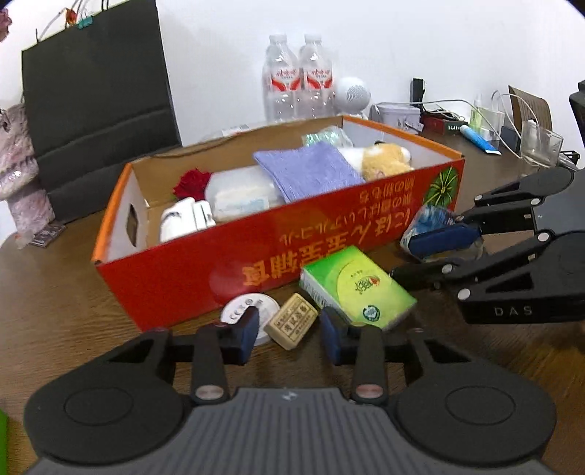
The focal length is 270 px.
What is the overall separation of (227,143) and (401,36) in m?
0.54

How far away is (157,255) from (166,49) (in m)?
0.45

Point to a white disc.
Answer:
(241, 305)

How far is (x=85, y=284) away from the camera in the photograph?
0.22 meters

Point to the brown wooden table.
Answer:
[55,292]

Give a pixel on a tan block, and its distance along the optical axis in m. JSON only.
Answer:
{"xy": [290, 325], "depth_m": 0.160}

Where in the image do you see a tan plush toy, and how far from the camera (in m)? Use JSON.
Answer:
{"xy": [387, 160], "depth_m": 0.262}

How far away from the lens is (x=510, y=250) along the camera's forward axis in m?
0.11

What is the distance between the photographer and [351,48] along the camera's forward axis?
477 millimetres

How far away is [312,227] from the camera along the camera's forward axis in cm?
18.4

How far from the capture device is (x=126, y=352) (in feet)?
0.24

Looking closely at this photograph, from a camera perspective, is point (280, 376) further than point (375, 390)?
Yes

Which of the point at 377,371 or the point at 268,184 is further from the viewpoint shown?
the point at 268,184

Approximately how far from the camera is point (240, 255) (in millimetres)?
171

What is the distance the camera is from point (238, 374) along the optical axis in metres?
0.15

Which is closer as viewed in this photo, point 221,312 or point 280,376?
point 280,376

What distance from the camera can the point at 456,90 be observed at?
0.62 meters

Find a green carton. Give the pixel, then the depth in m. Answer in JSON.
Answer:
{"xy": [358, 285], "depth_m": 0.167}

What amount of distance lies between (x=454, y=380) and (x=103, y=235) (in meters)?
0.20

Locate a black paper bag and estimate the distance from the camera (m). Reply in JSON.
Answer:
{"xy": [95, 91], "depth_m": 0.276}

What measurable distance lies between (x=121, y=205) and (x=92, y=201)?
0.22 meters

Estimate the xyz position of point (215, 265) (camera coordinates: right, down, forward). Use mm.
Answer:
(-48, 12, 166)

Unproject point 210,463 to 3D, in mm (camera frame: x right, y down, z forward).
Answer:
(-15, 40, 36)
